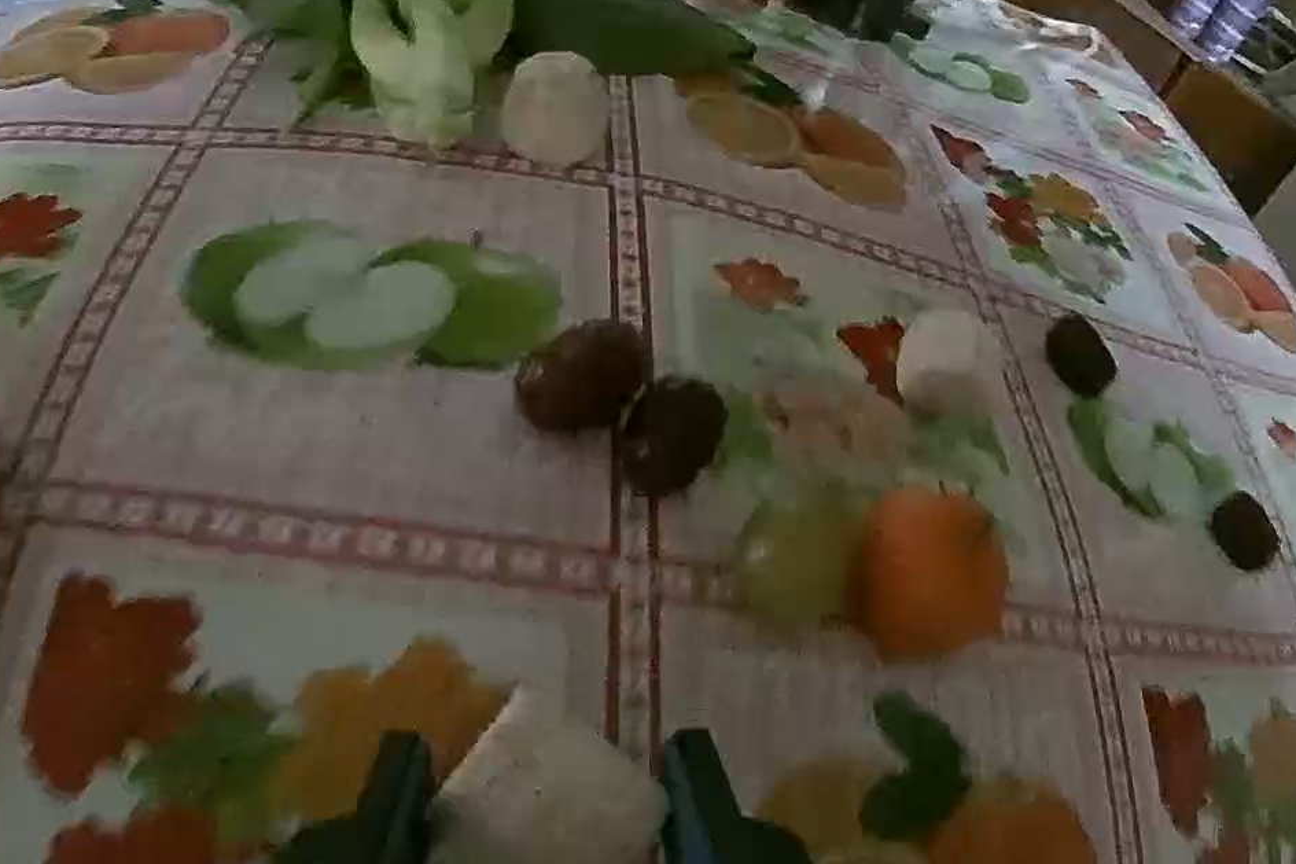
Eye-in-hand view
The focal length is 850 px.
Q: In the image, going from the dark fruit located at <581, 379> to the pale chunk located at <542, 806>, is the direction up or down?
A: Down
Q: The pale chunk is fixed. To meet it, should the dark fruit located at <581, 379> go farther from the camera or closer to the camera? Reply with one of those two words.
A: Closer
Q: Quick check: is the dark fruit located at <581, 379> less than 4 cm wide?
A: Yes
